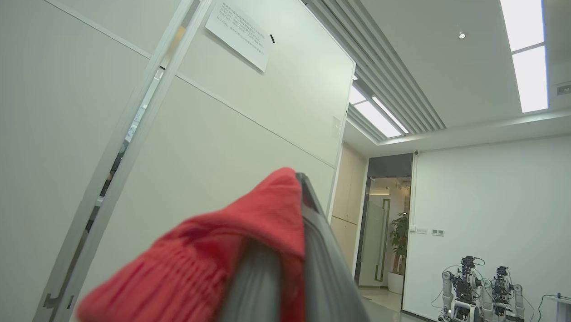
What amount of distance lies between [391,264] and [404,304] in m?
1.09

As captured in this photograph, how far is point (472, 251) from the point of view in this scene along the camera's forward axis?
8.624 ft

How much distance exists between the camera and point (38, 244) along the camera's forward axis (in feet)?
1.78

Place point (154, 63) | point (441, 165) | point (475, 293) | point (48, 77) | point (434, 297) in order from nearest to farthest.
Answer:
point (48, 77) → point (154, 63) → point (475, 293) → point (434, 297) → point (441, 165)

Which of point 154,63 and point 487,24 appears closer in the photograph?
point 154,63

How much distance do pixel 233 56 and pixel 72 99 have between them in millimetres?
604

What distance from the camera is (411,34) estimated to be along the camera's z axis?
2115mm

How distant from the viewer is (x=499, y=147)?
2850 millimetres

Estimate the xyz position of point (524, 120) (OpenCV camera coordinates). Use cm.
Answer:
(278.0, -47.4, 247.1)

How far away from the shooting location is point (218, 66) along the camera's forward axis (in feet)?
3.05

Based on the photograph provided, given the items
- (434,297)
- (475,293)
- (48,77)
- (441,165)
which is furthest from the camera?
(441,165)

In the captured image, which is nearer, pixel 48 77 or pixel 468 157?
pixel 48 77

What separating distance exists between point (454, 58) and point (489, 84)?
0.53 meters

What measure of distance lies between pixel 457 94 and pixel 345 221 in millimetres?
2243

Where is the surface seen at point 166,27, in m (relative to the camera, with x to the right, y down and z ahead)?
(-0.436, -0.488, 0.795)

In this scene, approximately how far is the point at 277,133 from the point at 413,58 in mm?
2144

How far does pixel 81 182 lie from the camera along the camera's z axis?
2.016 ft

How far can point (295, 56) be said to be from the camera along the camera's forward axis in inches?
48.79

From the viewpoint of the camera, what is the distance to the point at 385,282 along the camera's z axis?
390.8 cm

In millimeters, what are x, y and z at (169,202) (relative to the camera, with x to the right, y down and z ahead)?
(-399, 144, 759)

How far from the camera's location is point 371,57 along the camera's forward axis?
7.789 ft

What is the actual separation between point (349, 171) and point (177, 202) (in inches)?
128.29

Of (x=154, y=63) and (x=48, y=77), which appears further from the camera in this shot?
(x=154, y=63)
